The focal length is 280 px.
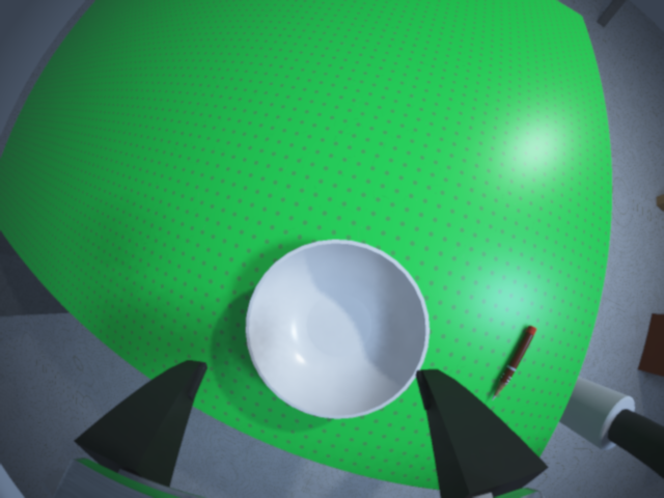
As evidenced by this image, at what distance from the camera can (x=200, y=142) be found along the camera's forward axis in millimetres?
319

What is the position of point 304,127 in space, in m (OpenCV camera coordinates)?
(-0.032, -0.141, 0.308)

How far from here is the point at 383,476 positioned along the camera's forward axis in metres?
0.25

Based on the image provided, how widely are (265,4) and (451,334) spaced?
22.03 inches

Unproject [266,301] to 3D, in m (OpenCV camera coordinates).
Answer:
(-0.061, 0.048, 0.254)

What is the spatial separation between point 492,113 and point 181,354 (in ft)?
1.59

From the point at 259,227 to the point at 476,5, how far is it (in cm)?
51.3

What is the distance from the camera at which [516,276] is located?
26.9 centimetres

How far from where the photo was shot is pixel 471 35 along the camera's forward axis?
1.012 ft

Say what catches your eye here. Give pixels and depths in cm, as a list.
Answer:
- bowl [337,329]: 27.6 cm
- marker [516,359]: 24.8 cm

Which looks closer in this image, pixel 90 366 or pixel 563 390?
pixel 563 390

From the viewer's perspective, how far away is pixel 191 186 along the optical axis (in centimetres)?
31.3

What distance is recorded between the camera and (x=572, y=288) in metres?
0.26

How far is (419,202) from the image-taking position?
28.7 centimetres

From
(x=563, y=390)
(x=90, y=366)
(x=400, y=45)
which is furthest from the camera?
(x=90, y=366)

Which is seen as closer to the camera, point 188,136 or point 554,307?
point 554,307

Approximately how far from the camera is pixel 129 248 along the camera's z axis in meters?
0.31

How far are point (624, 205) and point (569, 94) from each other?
1.35m
